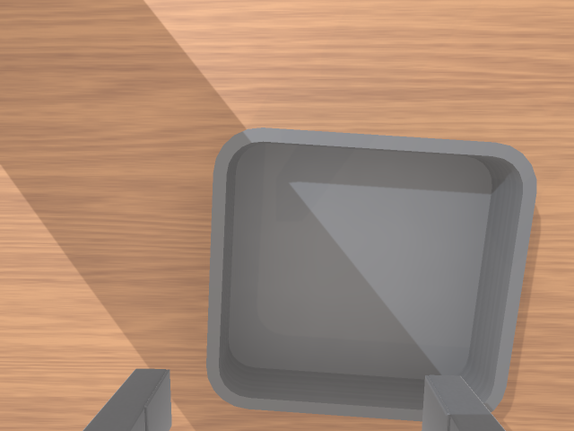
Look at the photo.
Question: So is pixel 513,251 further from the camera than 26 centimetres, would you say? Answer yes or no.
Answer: no

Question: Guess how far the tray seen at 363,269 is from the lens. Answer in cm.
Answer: 17.7 centimetres

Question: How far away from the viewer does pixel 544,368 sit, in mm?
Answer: 186 millimetres

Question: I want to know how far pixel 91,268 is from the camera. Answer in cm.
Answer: 18.3 centimetres

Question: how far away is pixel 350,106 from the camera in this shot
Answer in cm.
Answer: 17.0 centimetres

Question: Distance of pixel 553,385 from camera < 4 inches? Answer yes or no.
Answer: no

